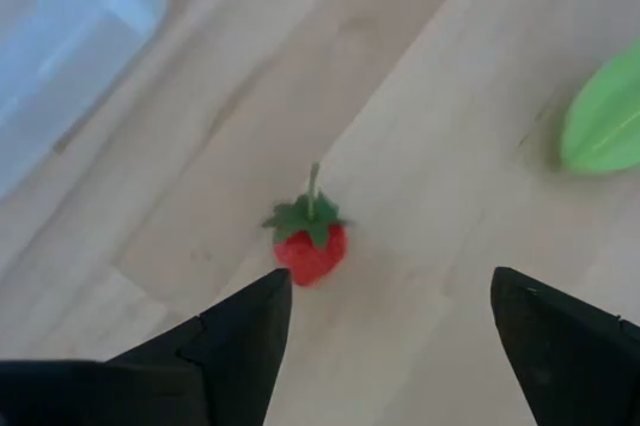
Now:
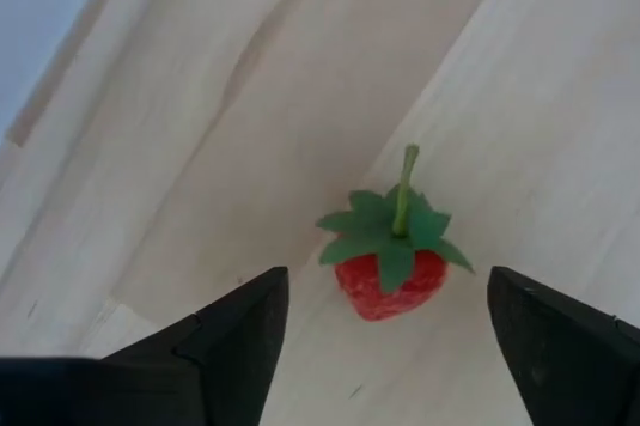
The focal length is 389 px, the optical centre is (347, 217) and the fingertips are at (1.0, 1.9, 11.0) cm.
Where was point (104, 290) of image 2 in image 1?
[107, 260]
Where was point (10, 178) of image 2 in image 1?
[47, 176]
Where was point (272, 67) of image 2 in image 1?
[241, 116]
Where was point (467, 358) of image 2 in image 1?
[367, 313]
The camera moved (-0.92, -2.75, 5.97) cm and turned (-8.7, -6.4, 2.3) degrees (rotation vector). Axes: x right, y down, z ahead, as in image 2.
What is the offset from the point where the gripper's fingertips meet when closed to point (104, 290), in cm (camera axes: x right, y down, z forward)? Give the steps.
Match in image 1: (107, 260)
Lens distortion: small
Corrected for the turn = (107, 260) rotated by (8.7, 6.4, -2.3) degrees = (165, 208)
Disparity in y = 208 - 290 = -82 px
Pixels from centre = 208 - 217 = -9 px
Depth = (focal length * move down - pixels from centre * move ahead) / disparity = (389 * (-2.75) - (-9) * 5.97) / (-82) = (-1069.75 - (-53.73)) / (-82) = -1016.02 / (-82) = 12.4 cm
Right of the camera = (x - centre x) * depth / focal length = (104 - 347) * 12.4 / 389 = -7.7 cm
Down from the camera = (y - centre y) * depth / focal length = (290 - 217) * 12.4 / 389 = 2.3 cm
Offset = (right, down, depth) - fingertips = (-7.7, 2.3, 12.4) - (1.0, 1.9, 11.0) = (-8.7, 0.4, 1.4) cm
Between the fingers? no
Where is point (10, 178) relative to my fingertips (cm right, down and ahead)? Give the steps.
Match in image 1: (47, 176)
Lens distortion: small
Corrected for the turn = (47, 176) rotated by (8.7, 6.4, -2.3) degrees = (102, 131)
Disparity in x = 102 - 10 = 92 px
Pixels from centre = 102 - 347 = -245 px
Depth = (focal length * move right - pixels from centre * move ahead) / disparity = (389 * (-0.92) - (-245) * 5.97) / 92 = (-357.88 - (-1462.65)) / 92 = 1104.77 / 92 = 12.0 cm
Right of the camera ≈ -10.6 cm
Down from the camera ≈ -1.2 cm
Offset = (right, down, depth) - fingertips = (-10.6, -1.2, 12.0) - (1.0, 1.9, 11.0) = (-11.6, -3.1, 1.0) cm
Between the fingers? no
